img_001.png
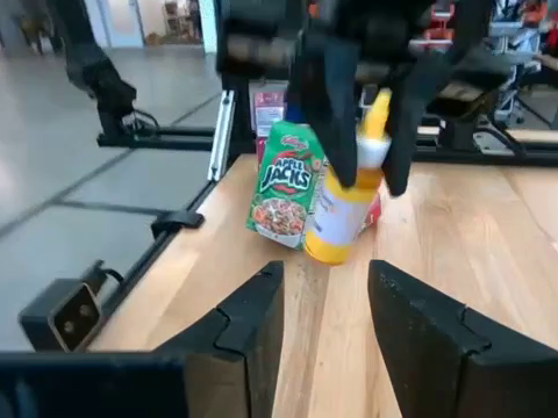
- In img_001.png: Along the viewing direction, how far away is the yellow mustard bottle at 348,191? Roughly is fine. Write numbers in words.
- twenty-two centimetres
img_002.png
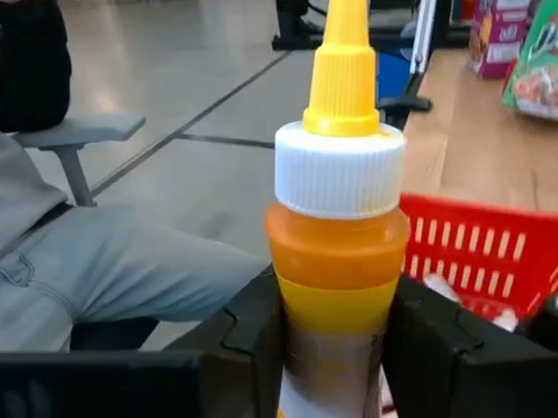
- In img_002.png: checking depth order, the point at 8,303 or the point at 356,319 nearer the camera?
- the point at 356,319
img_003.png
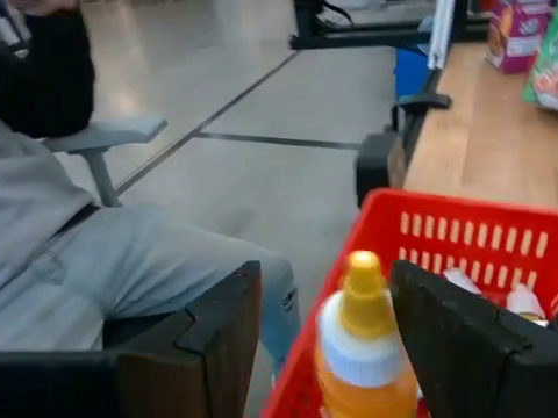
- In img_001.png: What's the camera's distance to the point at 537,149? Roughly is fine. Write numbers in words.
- fifty-nine centimetres
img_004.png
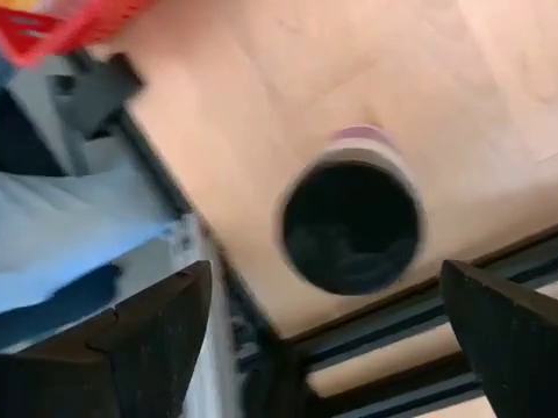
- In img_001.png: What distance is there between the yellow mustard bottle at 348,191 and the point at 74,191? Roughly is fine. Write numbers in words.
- two hundred sixty-five centimetres
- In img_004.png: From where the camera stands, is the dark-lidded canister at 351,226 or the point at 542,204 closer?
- the dark-lidded canister at 351,226
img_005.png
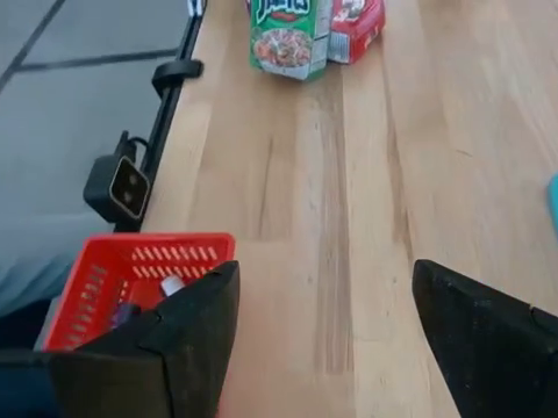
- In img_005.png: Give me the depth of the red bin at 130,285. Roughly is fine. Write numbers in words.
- thirty centimetres
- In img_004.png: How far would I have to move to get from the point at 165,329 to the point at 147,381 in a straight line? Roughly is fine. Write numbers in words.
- one centimetre
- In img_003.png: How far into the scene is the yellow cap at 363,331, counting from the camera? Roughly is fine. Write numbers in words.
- ten centimetres
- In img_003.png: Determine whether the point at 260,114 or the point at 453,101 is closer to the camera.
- the point at 453,101
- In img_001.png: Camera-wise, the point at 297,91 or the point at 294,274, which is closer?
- the point at 297,91
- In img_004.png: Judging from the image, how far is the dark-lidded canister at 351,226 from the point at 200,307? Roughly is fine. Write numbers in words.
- five centimetres
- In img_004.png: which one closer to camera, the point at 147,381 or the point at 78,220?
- the point at 147,381
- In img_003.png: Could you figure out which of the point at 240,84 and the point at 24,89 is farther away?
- the point at 240,84
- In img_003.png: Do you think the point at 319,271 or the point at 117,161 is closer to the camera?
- the point at 319,271
